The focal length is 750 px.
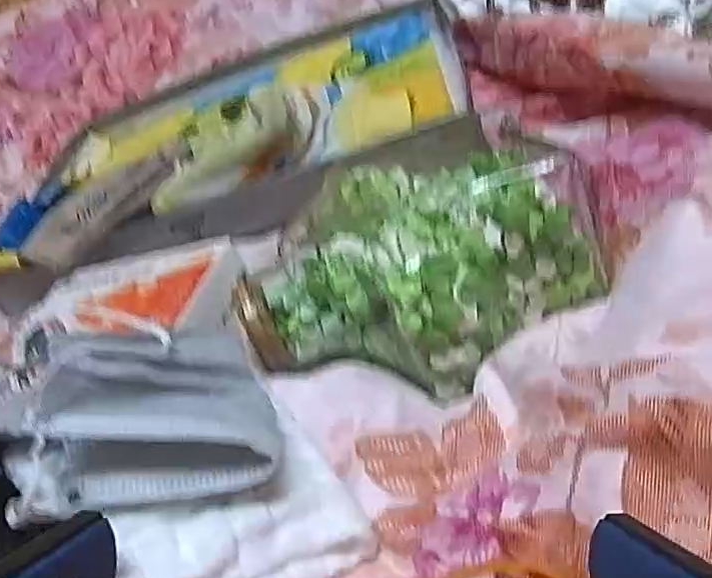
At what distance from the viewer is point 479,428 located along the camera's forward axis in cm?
27.7

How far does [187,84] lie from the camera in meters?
0.65

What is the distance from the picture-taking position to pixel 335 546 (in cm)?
25.6

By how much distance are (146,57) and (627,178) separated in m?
0.62

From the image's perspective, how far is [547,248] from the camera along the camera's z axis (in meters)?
0.31

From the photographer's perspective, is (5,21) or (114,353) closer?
(114,353)

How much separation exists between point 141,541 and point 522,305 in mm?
180

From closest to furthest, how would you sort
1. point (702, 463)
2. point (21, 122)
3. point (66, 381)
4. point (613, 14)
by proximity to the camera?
point (702, 463)
point (66, 381)
point (613, 14)
point (21, 122)

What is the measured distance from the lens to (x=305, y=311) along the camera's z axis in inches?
12.91

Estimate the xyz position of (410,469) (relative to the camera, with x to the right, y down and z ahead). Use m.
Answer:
(0.021, 0.069, 0.280)

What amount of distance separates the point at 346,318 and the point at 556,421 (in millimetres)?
107

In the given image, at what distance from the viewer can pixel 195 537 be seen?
240 millimetres

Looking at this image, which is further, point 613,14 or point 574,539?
point 613,14

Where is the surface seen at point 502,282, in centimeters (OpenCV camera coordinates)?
(6.1, -0.3, 30.7)

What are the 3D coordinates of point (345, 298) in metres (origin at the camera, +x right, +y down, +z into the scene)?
(-0.004, 0.004, 0.322)

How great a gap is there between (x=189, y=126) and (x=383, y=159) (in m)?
0.30

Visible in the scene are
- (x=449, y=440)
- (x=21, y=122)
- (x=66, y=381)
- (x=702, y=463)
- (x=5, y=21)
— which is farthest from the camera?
(x=5, y=21)

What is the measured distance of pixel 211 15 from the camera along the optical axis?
0.81 meters

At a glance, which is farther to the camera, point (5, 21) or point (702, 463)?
point (5, 21)

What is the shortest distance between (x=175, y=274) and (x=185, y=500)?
0.16 meters

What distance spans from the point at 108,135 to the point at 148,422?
495mm

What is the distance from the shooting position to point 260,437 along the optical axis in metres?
0.25

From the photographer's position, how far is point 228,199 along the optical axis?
43.4cm
